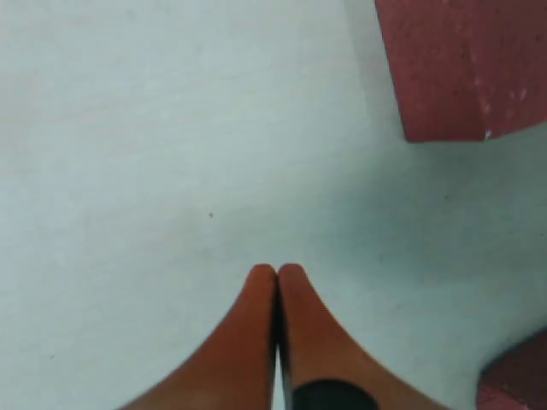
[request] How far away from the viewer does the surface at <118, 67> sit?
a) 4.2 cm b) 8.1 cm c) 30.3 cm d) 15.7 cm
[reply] d) 15.7 cm
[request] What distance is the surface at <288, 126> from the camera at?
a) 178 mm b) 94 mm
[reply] a) 178 mm
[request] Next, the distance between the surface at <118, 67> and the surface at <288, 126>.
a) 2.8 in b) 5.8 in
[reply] a) 2.8 in
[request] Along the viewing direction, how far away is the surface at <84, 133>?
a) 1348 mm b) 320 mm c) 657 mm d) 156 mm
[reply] d) 156 mm
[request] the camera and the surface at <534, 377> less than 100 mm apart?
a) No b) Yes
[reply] a) No
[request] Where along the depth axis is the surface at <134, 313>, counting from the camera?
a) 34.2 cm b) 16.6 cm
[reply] b) 16.6 cm
